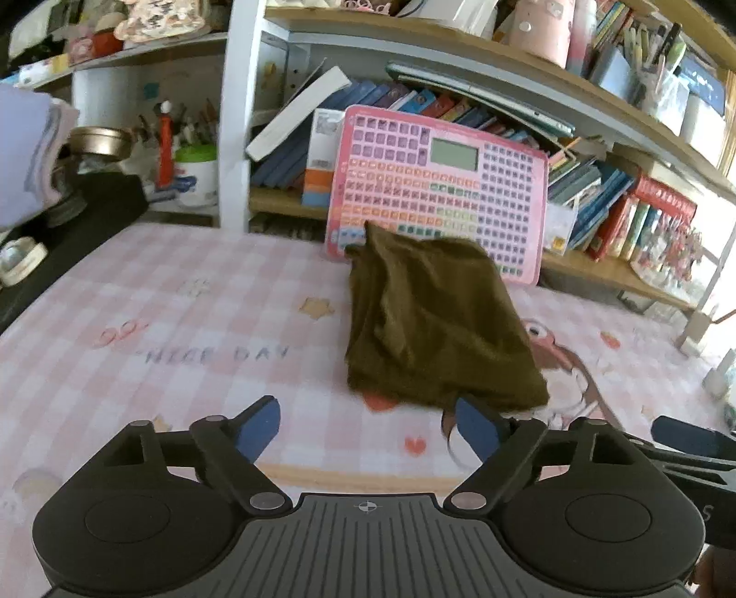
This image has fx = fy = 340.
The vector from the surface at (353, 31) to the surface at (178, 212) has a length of 41.4 cm.
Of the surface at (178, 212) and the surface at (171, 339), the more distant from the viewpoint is the surface at (178, 212).
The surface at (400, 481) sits 21.3 cm from the camera.
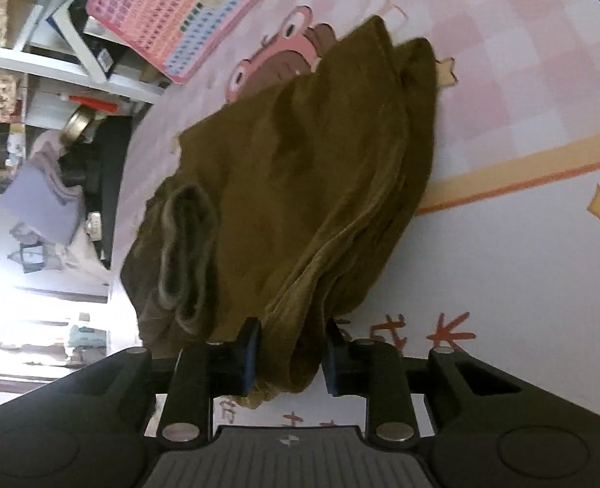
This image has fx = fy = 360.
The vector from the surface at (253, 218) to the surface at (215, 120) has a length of 12.0 cm.
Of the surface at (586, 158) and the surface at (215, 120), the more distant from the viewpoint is the surface at (215, 120).
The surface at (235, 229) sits 28.5 cm from the camera.
